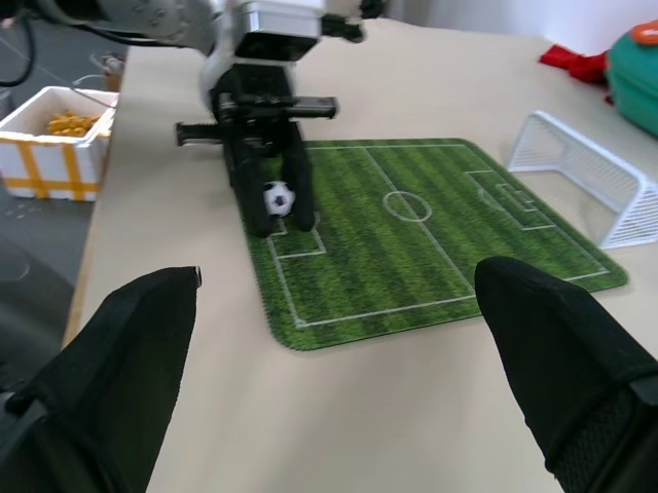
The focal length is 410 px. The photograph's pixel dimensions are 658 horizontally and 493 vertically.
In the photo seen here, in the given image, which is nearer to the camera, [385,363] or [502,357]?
[502,357]

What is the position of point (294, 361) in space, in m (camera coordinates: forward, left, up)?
(0.184, 0.013, -0.053)

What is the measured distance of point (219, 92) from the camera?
0.833 feet

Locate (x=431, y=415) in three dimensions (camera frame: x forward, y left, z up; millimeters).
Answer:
(171, -45, -73)

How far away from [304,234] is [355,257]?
3.5 cm

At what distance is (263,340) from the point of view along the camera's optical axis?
0.625ft

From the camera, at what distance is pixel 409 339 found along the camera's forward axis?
202mm

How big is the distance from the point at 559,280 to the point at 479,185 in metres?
0.272

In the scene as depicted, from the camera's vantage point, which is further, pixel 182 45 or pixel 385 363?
pixel 182 45

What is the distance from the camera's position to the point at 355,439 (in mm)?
160

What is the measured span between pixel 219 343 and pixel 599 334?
156 mm

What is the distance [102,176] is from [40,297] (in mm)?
190

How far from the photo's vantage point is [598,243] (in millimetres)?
288

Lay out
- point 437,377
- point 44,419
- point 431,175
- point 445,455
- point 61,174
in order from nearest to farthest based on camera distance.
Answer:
point 44,419 < point 445,455 < point 437,377 < point 431,175 < point 61,174

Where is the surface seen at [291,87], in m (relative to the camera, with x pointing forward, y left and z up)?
(0.258, 0.021, 0.100)

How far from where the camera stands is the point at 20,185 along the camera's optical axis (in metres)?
1.318

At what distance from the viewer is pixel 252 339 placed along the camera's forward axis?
0.190 m

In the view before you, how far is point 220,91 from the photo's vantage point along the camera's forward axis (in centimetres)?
25.4

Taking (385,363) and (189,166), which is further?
(189,166)

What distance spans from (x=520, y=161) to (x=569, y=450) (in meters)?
0.357

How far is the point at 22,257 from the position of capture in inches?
15.03

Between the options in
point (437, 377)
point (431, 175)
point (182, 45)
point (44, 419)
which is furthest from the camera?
point (431, 175)

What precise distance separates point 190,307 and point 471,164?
0.319 metres
